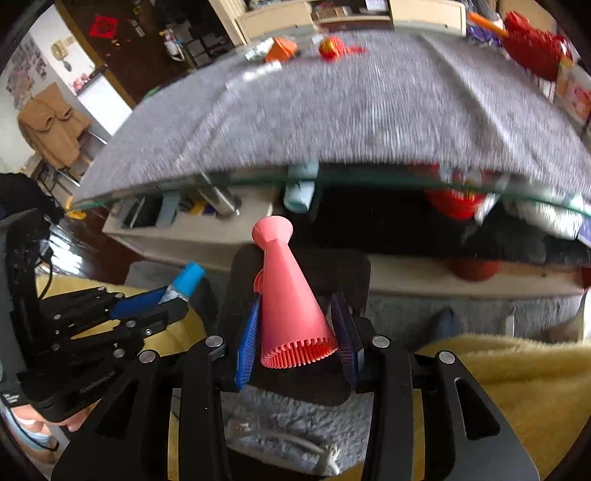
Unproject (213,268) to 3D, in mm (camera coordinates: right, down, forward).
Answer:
(-207, 62, 550)

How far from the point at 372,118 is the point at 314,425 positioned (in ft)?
1.749

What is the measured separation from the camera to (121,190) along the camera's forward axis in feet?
0.797

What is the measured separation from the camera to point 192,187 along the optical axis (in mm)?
196

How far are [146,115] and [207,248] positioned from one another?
362 millimetres

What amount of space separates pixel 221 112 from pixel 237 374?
0.272 m

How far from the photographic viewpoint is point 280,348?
9.0 cm

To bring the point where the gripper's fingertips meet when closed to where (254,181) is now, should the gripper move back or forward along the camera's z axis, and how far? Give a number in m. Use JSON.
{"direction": "forward", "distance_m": 0.041}

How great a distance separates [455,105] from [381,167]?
120mm

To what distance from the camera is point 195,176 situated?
190 mm

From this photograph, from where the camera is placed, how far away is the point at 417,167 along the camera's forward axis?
0.128 meters

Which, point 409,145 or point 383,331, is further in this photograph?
point 383,331

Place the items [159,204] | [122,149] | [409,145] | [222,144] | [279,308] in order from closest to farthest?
[279,308] → [409,145] → [222,144] → [122,149] → [159,204]

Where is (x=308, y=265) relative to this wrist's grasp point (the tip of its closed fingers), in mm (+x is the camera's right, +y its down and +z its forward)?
(16, -9, 160)

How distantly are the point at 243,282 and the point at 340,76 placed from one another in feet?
0.957

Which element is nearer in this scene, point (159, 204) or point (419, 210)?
point (419, 210)

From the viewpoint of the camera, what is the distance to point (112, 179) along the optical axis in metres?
0.279

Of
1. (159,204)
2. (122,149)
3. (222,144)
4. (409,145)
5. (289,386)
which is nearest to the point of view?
(409,145)

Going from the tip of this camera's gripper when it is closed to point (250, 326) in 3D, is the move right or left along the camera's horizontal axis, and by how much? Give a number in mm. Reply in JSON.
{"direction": "left", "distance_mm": 20}

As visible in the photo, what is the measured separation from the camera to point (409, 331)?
1.329 ft

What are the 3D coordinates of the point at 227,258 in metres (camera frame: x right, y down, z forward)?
(-0.135, 0.029, 0.441)

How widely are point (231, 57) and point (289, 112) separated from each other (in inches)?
15.97

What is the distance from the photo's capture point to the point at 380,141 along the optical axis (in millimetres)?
143

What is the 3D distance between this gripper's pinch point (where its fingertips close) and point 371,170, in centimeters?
9.8

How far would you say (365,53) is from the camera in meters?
0.228

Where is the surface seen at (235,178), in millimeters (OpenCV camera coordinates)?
(-48, -52, 175)

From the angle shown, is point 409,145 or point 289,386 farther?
point 289,386
